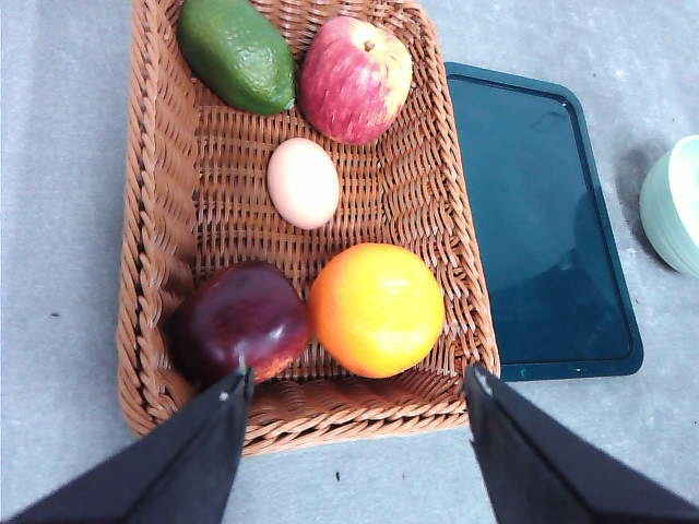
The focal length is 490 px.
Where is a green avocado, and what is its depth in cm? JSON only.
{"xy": [232, 46], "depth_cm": 29.2}
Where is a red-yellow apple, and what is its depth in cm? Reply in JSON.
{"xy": [357, 68], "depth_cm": 29.8}
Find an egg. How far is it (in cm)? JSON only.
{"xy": [301, 175], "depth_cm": 29.6}
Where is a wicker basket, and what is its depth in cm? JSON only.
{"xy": [202, 215], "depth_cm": 30.4}
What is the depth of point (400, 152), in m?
0.35
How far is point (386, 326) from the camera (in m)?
0.26
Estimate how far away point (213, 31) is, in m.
0.29
